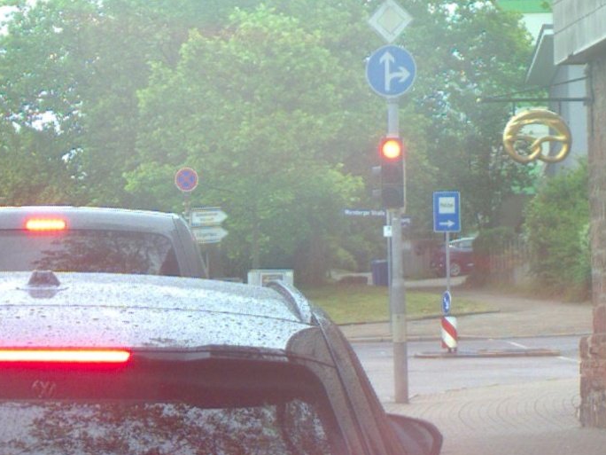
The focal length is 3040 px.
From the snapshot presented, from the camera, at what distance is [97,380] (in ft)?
18.3

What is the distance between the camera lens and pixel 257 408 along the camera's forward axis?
5.34m

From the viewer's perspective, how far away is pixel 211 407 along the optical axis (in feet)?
17.4

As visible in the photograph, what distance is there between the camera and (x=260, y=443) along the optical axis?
17.6 ft

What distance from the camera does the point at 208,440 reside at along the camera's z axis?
529 cm

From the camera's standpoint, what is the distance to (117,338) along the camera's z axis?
17.4 ft

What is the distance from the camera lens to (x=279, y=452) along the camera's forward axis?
5.33m

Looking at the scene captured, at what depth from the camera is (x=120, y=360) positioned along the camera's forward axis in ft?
17.4

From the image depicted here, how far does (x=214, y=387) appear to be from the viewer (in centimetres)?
533
